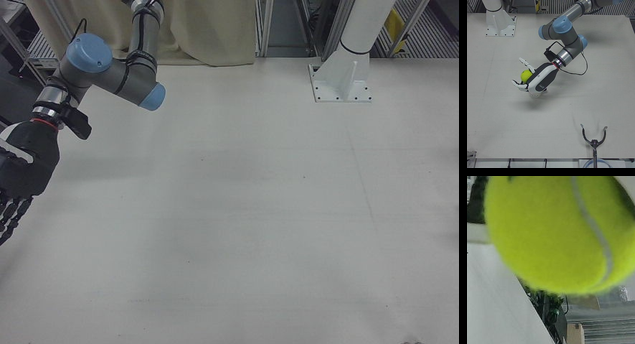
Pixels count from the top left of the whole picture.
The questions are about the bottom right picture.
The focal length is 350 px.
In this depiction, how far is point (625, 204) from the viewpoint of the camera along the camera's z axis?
0.326 ft

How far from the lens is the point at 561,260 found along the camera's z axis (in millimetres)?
102

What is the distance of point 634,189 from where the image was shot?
8.8 centimetres

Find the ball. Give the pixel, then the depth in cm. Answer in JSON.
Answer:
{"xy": [565, 207], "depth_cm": 9.7}

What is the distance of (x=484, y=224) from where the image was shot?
0.503ft

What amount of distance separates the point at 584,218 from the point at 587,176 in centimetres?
1.2

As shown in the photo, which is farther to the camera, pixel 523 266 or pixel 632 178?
pixel 523 266

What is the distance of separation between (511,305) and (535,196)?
2.638 ft

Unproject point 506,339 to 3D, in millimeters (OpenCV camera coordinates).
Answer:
(-103, 183, 815)

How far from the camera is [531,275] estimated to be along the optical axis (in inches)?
4.26

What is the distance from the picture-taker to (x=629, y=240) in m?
0.104

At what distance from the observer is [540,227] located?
0.099m

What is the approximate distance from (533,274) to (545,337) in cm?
112.4

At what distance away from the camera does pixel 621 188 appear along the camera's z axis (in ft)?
0.321

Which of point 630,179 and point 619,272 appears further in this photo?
point 619,272

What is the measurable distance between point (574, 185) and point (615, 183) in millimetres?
11

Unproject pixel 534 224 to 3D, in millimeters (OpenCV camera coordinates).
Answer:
(-5, -10, 99)
